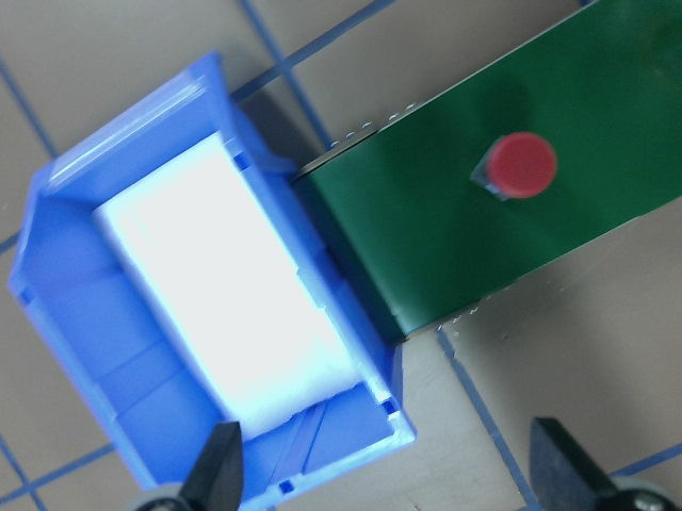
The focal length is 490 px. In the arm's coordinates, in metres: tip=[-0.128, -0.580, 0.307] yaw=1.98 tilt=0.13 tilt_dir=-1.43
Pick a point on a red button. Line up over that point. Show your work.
Red button: at (522, 160)
Where the gripper would land: (398, 307)
Error right in the image ≈ 0.076 m
Error up in the image ≈ 0.101 m
Image right, in the arm's axes = (cos(yaw), sin(yaw)) = (cos(1.98), sin(1.98)) = (-0.398, 0.917)
Image up, in the arm's axes = (-sin(yaw), cos(yaw)) = (-0.917, -0.398)
Move = error right × image right + error up × image up = 0.076 × (-0.398, 0.917) + 0.101 × (-0.917, -0.398) = (-0.123, 0.029) m
New position = tip + move = (-0.128, -0.580) + (-0.123, 0.029) = (-0.251, -0.551) m
Distance to move = √((-0.123)² + 0.029²) = 0.126 m
Lined up before the move (within 0.02 m)? 0.126 ≥ 0.02, so no
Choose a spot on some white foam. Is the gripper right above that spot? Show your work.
White foam: at (197, 242)
Where the gripper would land: (398, 307)
Error right in the image ≈ -0.178 m
Error up in the image ≈ 0.053 m
Image right, in the arm's axes = (cos(yaw), sin(yaw)) = (cos(1.98), sin(1.98)) = (-0.398, 0.917)
Image up, in the arm's axes = (-sin(yaw), cos(yaw)) = (-0.917, -0.398)
Move = error right × image right + error up × image up = -0.178 × (-0.398, 0.917) + 0.053 × (-0.917, -0.398) = (0.022, -0.184) m
New position = tip + move = (-0.128, -0.580) + (0.022, -0.184) = (-0.106, -0.764) m
Distance to move = √(0.022² + (-0.184)²) = 0.185 m
Lined up (within 0.02 m)? 0.185 ≥ 0.02, so no
